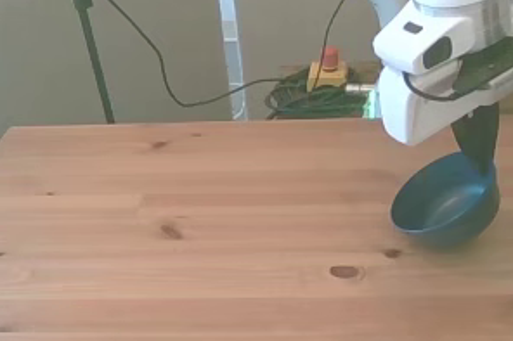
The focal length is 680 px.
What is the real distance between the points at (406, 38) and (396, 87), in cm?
4.4
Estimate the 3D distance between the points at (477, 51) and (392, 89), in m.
0.086
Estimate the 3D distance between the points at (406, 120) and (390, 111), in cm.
1.9
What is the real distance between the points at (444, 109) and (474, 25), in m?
0.091
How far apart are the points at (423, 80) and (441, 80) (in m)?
0.034
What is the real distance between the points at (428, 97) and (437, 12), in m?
0.081
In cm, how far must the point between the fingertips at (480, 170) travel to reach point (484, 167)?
1.7
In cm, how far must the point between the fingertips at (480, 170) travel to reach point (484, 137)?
5.0
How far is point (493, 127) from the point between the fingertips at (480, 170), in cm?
5.9
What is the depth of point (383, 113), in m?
0.652
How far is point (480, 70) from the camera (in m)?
0.656
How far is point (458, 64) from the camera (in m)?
0.638
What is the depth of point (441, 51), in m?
0.599
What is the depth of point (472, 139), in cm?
70.2
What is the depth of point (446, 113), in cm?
65.6
